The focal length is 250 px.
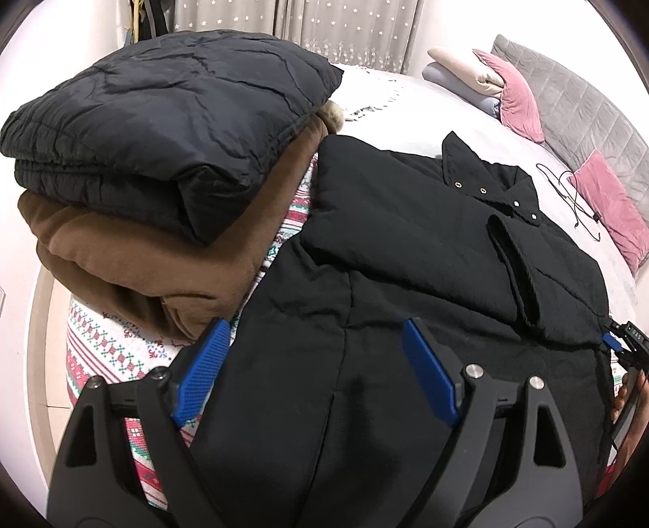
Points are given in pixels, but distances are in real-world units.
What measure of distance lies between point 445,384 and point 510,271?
207 millimetres

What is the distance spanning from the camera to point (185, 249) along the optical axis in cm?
12.0

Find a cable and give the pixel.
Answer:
(568,195)

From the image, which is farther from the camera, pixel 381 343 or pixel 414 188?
pixel 414 188

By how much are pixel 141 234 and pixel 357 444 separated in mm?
170

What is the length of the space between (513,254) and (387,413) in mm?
204

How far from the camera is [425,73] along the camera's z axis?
116.7 cm

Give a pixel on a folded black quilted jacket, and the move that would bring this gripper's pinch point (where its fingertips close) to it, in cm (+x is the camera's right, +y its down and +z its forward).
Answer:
(162,114), offset (-7.4, -10.5, -3.9)

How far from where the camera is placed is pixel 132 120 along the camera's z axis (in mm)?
84

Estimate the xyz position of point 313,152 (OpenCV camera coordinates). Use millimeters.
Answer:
(-2, -127, 285)

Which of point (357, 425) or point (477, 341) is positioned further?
point (477, 341)

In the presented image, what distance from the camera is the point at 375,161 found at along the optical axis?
0.860 feet

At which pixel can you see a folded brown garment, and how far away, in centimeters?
(134, 252), 11.1 centimeters

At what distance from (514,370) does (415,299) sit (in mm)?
122

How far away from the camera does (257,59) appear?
6.01 inches

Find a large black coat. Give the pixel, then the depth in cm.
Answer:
(406,252), 18.2 cm

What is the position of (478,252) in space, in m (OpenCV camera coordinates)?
(0.159, -0.006, 0.210)

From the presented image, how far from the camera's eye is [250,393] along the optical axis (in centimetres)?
12.9

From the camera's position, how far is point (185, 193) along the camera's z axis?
103mm

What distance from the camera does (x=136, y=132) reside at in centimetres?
8.5

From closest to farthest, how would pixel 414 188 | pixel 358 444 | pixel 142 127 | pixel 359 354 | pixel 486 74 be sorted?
pixel 142 127, pixel 358 444, pixel 359 354, pixel 414 188, pixel 486 74
